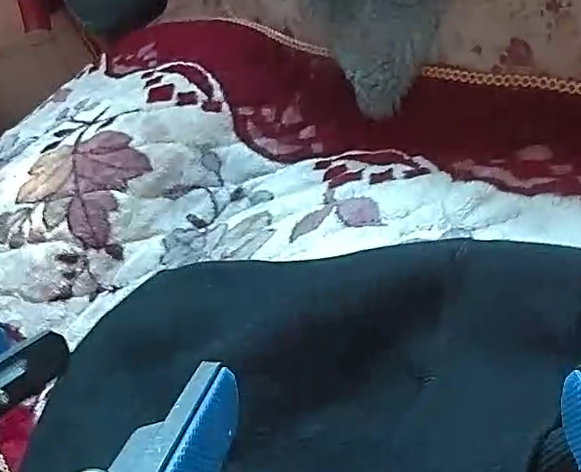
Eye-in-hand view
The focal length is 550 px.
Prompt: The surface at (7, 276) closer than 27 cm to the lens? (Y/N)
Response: N

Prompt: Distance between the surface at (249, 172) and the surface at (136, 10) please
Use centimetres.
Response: 67.5

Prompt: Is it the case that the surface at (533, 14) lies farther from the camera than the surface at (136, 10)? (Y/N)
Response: N

